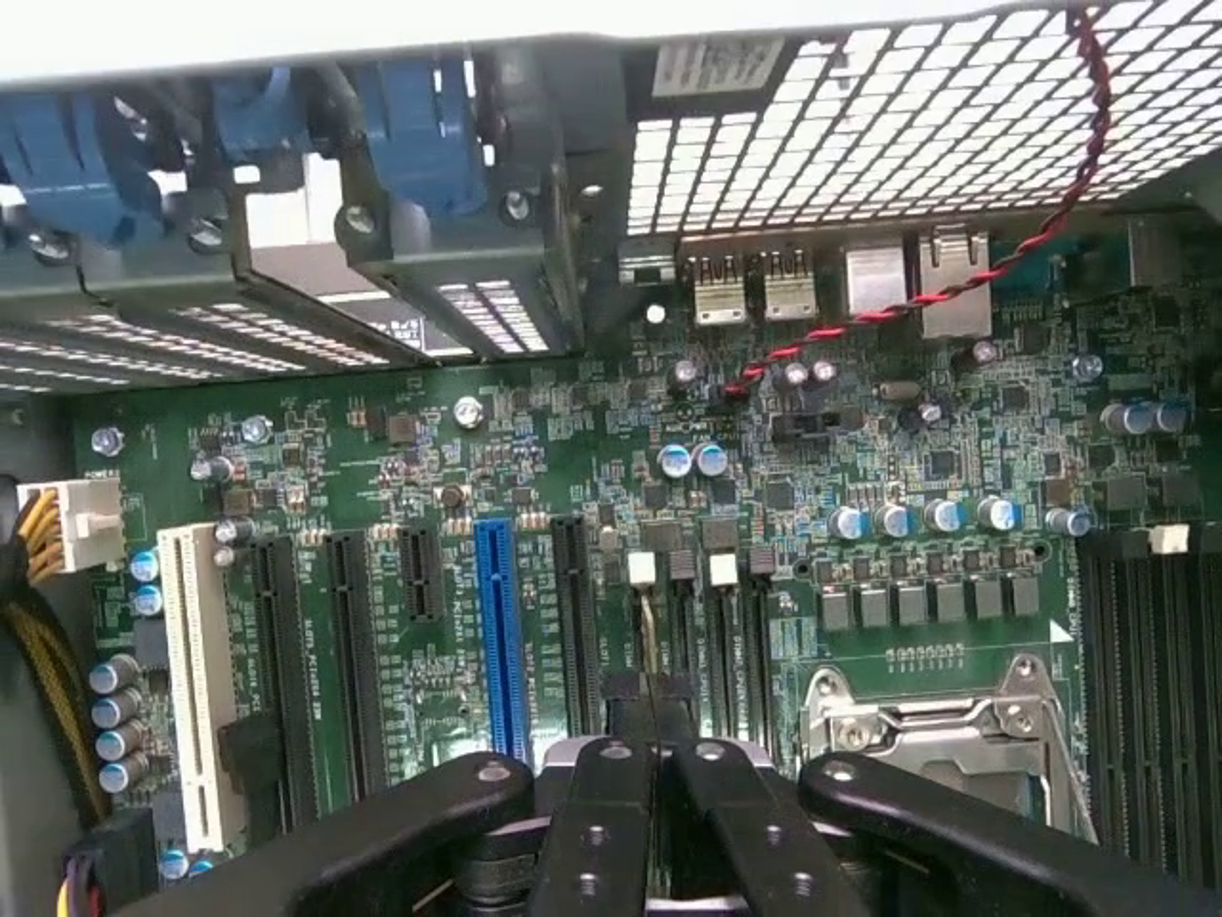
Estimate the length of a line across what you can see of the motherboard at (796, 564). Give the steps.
Real size ≈ 29.0 cm
Edge pixels: (97, 631), (1176, 528)
Size in the image = √((1176 − 97)² + (631 − 528)²) = 1084 px
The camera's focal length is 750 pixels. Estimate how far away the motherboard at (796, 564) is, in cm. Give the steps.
Depth = focal length × real size / size in the image = 750 × 29.0 / 1084 = 20.1 cm
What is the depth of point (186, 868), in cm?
20.3
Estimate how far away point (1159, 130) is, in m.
0.13
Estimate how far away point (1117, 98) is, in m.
0.11
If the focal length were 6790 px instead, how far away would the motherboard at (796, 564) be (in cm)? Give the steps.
Depth = focal length × real size / size in the image = 6790 × 29.0 / 1084 = 181.7 cm
